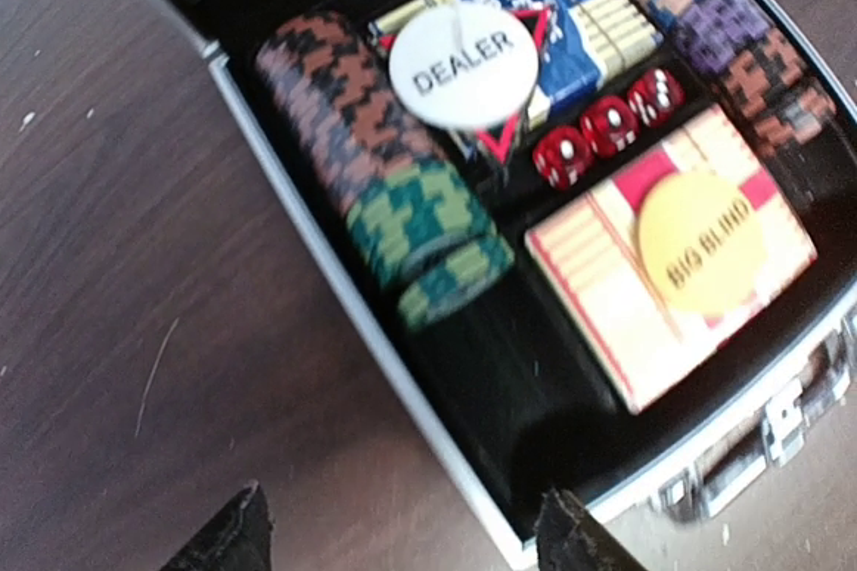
Query: Determine if the end effector, advanced 9 cm along its pointing direction, would still be short of the yellow BIG BLIND disc.
1: Yes
2: No
Result: 2
Query: Determine if the end effector, advanced 7 cm along its pointing direction, would still be short of the red die seen at (x=564, y=157).
1: No
2: Yes
Result: 2
Query: Determine if the end effector, advanced 7 cm along its pointing direction, would still be short of the white DEALER button.
1: Yes
2: No
Result: 1
Query: to point at the yellow BIG BLIND disc how must the gripper move in left right and up down
1: left 9 cm / up 4 cm
2: right 9 cm / down 4 cm
3: left 9 cm / down 4 cm
4: right 9 cm / up 4 cm
Result: 4
Query: Is the red die seen at (x=564, y=157) located at the right of the gripper, in this picture?
1: Yes
2: No
Result: 1
Query: What side-to-side motion aligns the claw with the white DEALER button? (in cm) No need to be exact.
Result: Right 2 cm.
